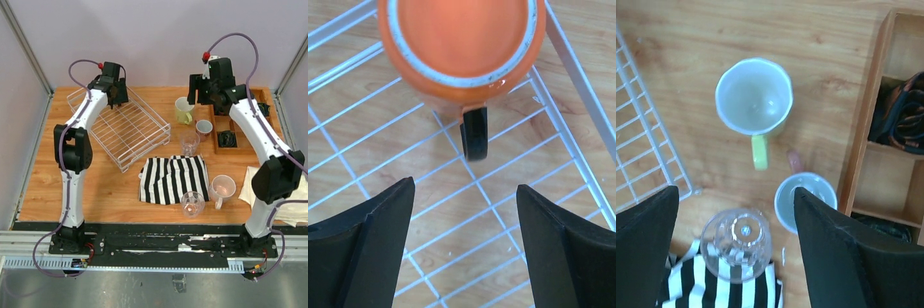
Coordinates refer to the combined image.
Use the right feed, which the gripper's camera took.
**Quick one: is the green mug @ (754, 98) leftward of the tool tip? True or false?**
False

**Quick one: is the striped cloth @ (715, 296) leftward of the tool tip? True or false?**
True

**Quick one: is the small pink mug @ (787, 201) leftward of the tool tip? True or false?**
False

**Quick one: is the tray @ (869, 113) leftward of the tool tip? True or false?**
False

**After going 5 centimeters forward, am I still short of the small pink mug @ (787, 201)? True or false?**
True

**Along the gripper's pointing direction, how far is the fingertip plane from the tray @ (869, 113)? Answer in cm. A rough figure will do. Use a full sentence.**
The approach depth from the fingertips to the tray @ (869, 113) is about 17 centimeters.

